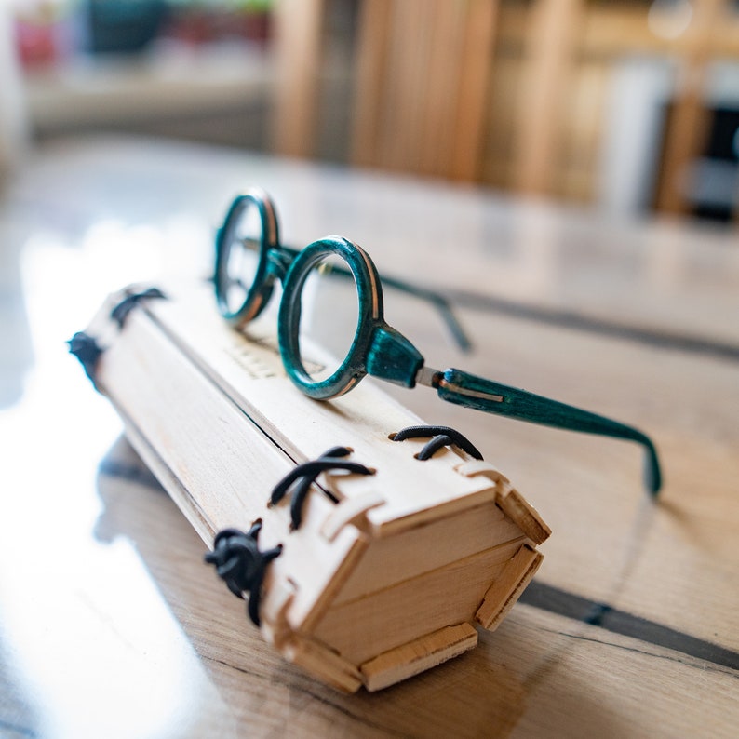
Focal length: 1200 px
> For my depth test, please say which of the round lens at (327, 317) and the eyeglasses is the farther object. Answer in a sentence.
From the camera's viewpoint, the farther of the round lens at (327, 317) and the eyeglasses is the round lens.
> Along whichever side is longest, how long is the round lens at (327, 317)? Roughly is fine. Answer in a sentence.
In real life, the round lens at (327, 317) is about 4 cm long.
